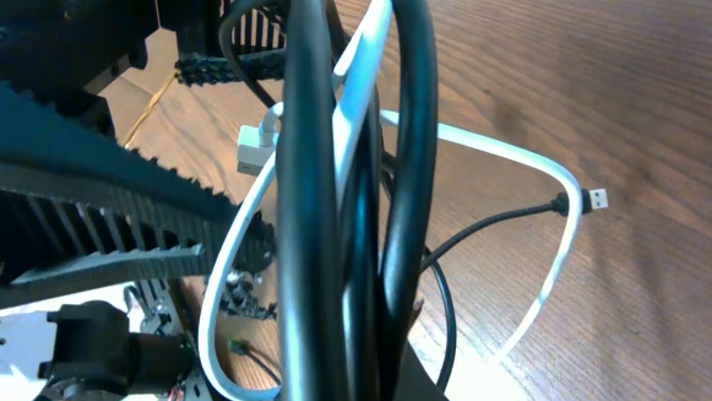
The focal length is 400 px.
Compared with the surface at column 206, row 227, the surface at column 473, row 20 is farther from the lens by three hundred forty-three millimetres.
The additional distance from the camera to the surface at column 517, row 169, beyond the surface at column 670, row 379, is ninety-six millimetres.
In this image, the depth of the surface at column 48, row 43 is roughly one hundred eight millimetres.
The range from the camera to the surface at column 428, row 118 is seventy millimetres.
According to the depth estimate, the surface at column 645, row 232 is two hundred seventy-seven millimetres from the camera.
